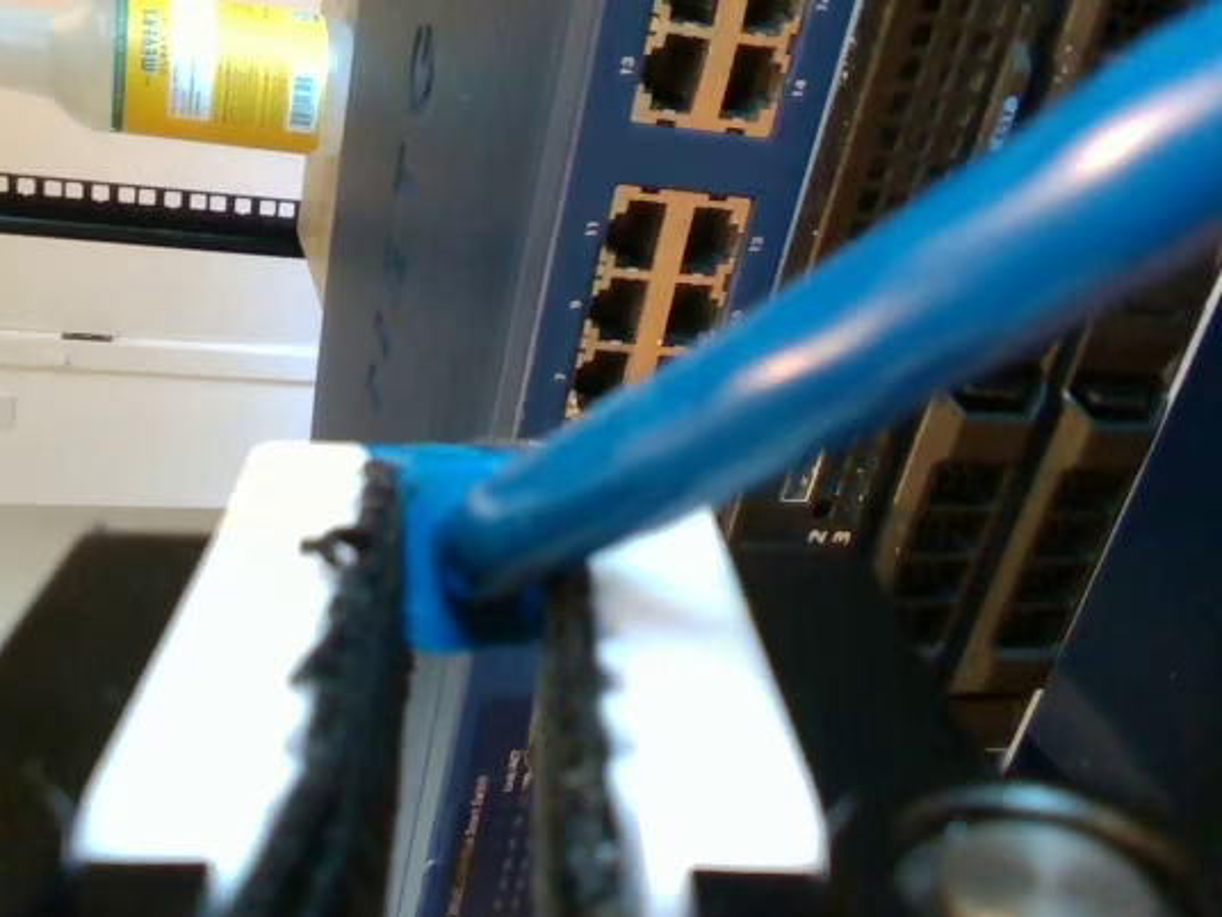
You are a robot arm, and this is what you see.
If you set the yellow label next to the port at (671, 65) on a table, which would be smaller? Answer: the port
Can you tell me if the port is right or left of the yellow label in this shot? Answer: right
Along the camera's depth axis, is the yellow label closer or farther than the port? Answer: farther
